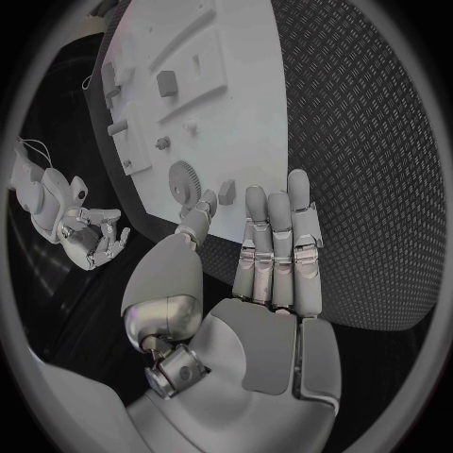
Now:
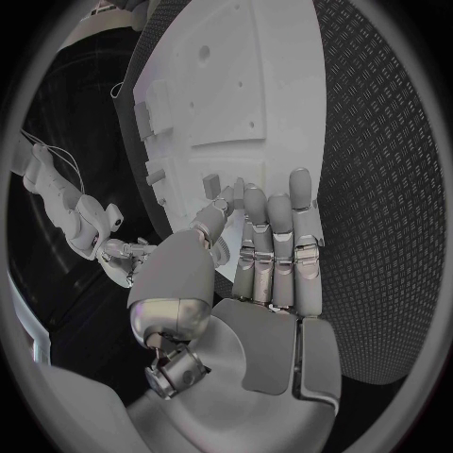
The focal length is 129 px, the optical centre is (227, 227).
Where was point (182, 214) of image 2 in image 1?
[146, 165]
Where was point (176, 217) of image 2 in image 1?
[143, 182]
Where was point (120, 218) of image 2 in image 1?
[84, 190]
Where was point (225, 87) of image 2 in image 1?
out of view
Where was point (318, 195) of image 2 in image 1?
[281, 39]
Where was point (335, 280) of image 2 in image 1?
[341, 147]
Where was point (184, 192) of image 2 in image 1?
[147, 136]
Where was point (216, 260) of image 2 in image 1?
[184, 197]
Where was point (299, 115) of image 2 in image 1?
out of view
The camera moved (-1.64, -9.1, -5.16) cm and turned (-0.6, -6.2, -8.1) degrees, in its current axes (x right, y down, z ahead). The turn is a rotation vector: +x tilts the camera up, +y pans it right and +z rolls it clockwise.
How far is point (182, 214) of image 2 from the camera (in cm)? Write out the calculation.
In image 1: (146, 165)
Lens distortion: too large to triangulate
Depth ≈ 26.7 cm
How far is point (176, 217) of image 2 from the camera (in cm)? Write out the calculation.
In image 1: (143, 182)
Lens distortion: too large to triangulate
Depth ≈ 32.8 cm
